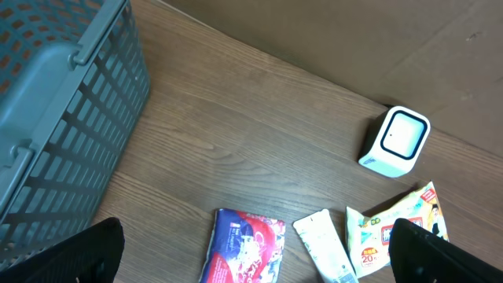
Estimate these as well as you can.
What forward distance along the gripper's axis separates the fingertips from the grey basket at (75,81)?
0.180 m
Relative to the gripper's current aim, how far over and up or down is the grey basket?
0.174 m to the left and 0.016 m up
